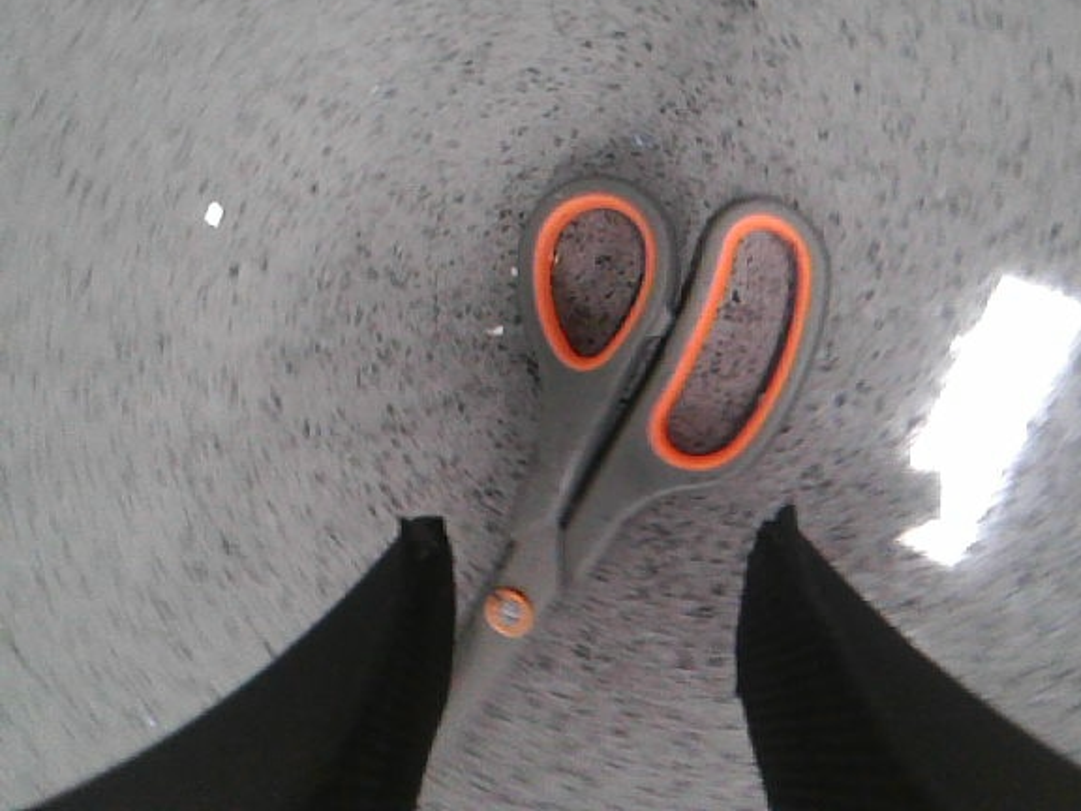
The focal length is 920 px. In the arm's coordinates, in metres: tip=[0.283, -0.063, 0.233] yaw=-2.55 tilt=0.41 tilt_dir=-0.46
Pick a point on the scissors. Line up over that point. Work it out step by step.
Scissors: pixel (607, 459)
Where the gripper would land: (684, 463)
Error right in the picture ~ -0.019 m
Error up in the picture ~ 0.000 m
Picture right, in the arm's axes = (cos(yaw), sin(yaw)) = (cos(-2.55), sin(-2.55)) = (-0.830, -0.558)
Picture up, in the arm's axes = (-sin(yaw), cos(yaw)) = (0.558, -0.830)
Move = error right * picture right + error up * picture up = -0.019 * (-0.830, -0.558) + 0.000 * (0.558, -0.830) = (0.016, 0.011) m
Target = tip + move = (0.283, -0.063) + (0.016, 0.011) = (0.299, -0.052) m
Distance to move = sqrt(0.016**2 + 0.011**2) = 0.019 m
Lined up to begin with (within 0.02 m)? 0.019 < 0.02, so yes
